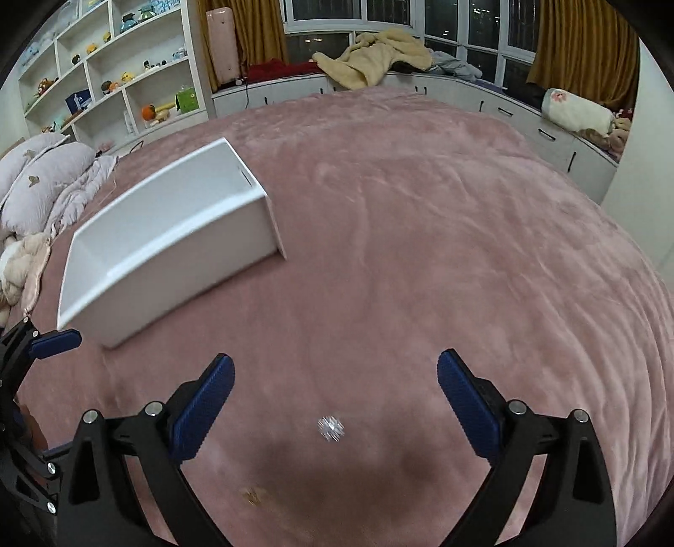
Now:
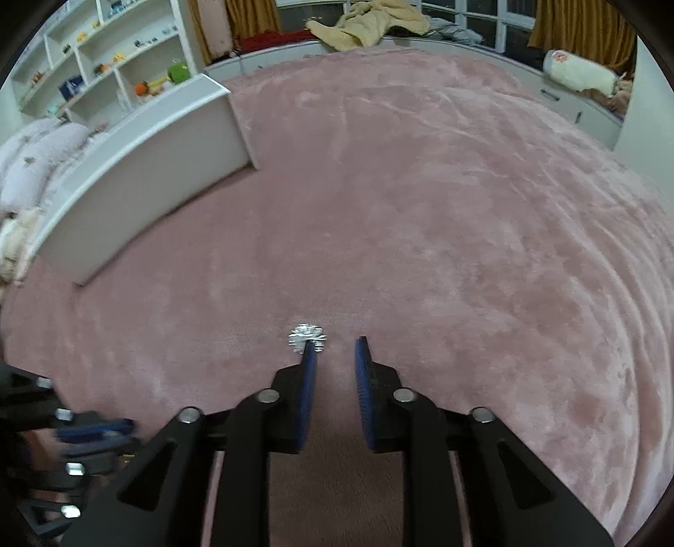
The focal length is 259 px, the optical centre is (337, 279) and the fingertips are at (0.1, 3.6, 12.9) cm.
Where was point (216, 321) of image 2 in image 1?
[270, 413]
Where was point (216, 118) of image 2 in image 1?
[250, 214]
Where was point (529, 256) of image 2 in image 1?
[513, 357]
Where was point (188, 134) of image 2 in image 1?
[224, 228]
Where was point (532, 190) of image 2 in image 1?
[524, 287]
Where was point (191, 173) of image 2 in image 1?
[223, 260]
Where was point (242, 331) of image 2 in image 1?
[295, 422]
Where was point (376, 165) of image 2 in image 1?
[395, 269]
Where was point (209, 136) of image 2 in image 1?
[242, 229]
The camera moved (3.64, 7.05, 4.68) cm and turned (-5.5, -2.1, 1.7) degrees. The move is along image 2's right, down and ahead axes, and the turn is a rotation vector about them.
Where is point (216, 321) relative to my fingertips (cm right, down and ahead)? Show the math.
In image 1: (270, 413)
Lens distortion: large, but it mostly cancels out here
Without the rotation = (270, 413) rotated by (5.5, 2.1, -1.7) degrees = (286, 384)
Parallax in x = 286 − 216 = 70 px
Pixels from centre = 286 − 337 = -51 px
Depth = (focal length × move right − pixels from centre × move ahead) / parallax = (259 × 3.64 − (-51) × 4.68) / 70 = (942.76 − (-238.68)) / 70 = 1181.44 / 70 = 16.9 cm
Right of the camera ≈ -8.7 cm
Down from the camera ≈ 3.0 cm
From the fingertips = (right, down, depth) − fingertips = (-8.7, 3.0, 16.9) − (0.1, 3.6, 12.9) = (-8.8, -0.6, 4.0) cm
Between the fingers? no
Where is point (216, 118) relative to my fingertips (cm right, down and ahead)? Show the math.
In image 1: (250, 214)
Lens distortion: too large to triangulate
Depth by eye ≈ 19.5 cm
Right of the camera ≈ -11.7 cm
Down from the camera ≈ -15.6 cm
From the fingertips = (right, down, depth) − fingertips = (-11.7, -15.6, 19.5) − (0.1, 3.6, 12.9) = (-11.8, -19.2, 6.6) cm
Between the fingers? no
